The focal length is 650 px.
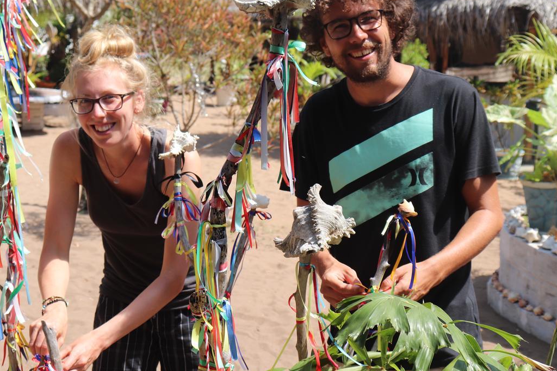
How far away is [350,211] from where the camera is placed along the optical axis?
76.0 inches

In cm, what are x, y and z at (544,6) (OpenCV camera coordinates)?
(420, -282, 1005)

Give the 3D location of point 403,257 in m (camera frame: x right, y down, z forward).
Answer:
(0.37, 0.21, 1.92)

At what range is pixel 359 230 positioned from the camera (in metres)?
1.94

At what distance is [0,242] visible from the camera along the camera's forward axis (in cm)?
151

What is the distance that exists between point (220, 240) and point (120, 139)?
0.64 m

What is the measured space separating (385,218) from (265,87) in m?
0.82

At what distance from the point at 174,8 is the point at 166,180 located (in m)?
4.34

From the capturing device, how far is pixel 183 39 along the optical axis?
19.2 ft

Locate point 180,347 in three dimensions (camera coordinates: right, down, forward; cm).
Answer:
(-31, 52, 207)

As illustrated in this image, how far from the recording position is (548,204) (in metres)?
4.82

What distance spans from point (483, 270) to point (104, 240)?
14.0ft

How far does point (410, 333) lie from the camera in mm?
1175

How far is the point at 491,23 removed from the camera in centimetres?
1075

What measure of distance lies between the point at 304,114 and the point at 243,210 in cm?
86

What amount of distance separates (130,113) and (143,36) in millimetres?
4531

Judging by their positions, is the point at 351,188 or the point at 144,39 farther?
the point at 144,39

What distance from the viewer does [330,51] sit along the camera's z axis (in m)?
1.89

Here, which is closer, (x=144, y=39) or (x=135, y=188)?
(x=135, y=188)

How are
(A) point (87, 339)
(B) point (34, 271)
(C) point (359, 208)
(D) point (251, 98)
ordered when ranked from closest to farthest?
1. (A) point (87, 339)
2. (C) point (359, 208)
3. (B) point (34, 271)
4. (D) point (251, 98)

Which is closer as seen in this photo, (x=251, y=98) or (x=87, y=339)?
(x=87, y=339)

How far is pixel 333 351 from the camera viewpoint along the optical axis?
1363 mm

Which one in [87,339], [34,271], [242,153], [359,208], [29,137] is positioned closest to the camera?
[242,153]
